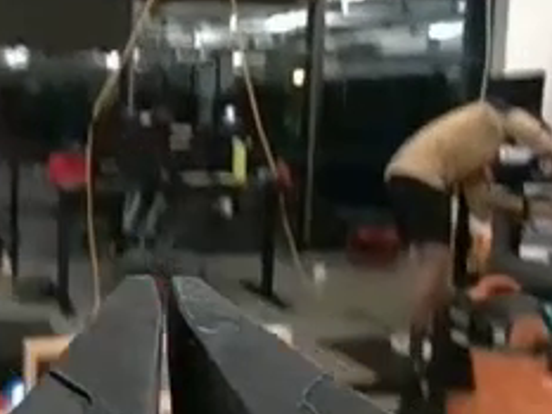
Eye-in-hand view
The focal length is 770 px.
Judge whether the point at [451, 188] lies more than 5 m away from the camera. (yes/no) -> No
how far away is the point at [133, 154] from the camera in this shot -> Close to 3.51 m.
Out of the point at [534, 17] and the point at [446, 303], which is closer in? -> The point at [446, 303] is closer.
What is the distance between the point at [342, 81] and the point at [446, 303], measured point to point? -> About 1.78 m apart.
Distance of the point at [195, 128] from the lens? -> It's about 3.83 m away.
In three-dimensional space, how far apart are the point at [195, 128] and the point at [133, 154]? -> That's roughly 0.44 m.
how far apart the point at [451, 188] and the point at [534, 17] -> Best guess: 1.42 m.
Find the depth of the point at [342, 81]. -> The camera is 4.17 m from the point at [342, 81].
